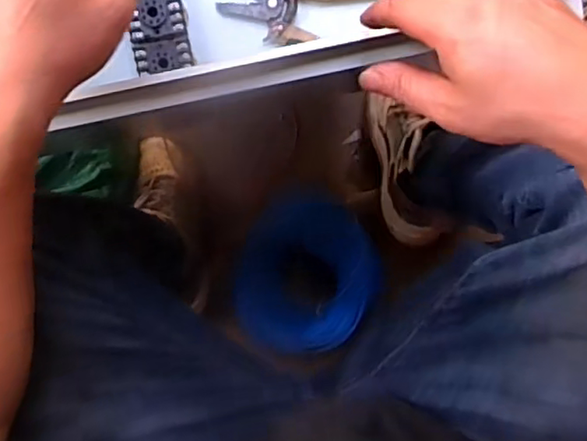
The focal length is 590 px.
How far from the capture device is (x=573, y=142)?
28.9 centimetres

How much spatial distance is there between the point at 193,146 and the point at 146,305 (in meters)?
0.437

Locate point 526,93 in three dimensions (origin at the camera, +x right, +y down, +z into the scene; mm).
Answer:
(113, -61, 288)

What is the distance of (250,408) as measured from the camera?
1.606 ft

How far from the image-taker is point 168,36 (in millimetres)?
535

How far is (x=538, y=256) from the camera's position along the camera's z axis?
42.1 cm

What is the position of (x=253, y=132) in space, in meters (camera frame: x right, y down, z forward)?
(-0.062, -0.135, 0.915)

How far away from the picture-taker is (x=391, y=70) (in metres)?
0.344

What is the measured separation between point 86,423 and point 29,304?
0.115 metres

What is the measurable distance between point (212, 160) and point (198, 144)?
1.29 inches

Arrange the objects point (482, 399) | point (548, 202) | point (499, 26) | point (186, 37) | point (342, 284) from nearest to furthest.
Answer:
point (499, 26)
point (548, 202)
point (482, 399)
point (186, 37)
point (342, 284)

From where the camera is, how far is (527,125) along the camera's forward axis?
295 mm

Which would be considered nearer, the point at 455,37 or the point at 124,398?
the point at 455,37

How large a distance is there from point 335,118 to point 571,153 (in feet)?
2.116

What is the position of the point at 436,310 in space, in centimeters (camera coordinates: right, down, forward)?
(12.1, 7.6, 50.1)

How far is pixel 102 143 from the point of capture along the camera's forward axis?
74.0 centimetres

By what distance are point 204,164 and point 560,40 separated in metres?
0.679

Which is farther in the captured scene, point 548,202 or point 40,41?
point 548,202

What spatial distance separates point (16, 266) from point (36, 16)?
14.5cm

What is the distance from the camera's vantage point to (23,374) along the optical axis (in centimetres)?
37.5

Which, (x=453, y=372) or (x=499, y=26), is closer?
(x=499, y=26)

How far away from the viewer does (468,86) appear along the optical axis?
11.87 inches

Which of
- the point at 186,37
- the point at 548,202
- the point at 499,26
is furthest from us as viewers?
the point at 186,37
